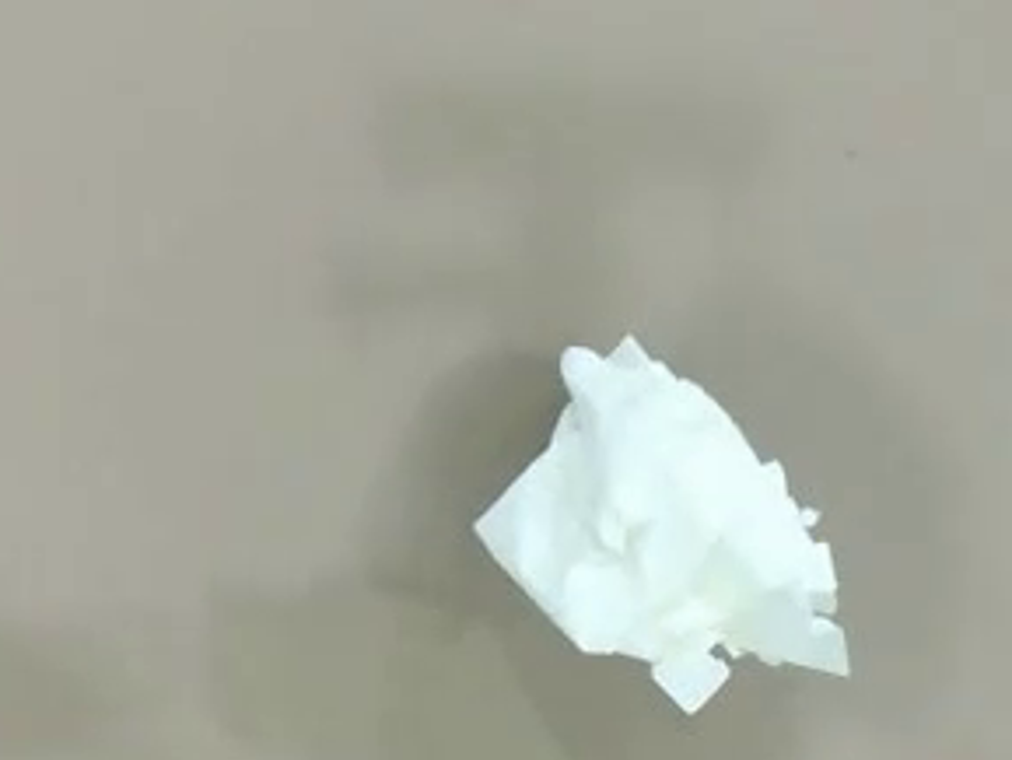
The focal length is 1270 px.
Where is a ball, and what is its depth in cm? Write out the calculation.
Position in the image: (656, 569)
Opposite edges: (574, 644), (757, 461)
Apparent size = √((757 - 574)² + (644 - 461)²) = 259 px
True size ≈ 4.6 cm
Depth = focal length · true size / apparent size = 1270 · 4.6 / 259 = 22.6 cm
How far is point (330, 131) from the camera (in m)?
0.24
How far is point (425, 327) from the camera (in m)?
0.25
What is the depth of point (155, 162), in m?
0.24
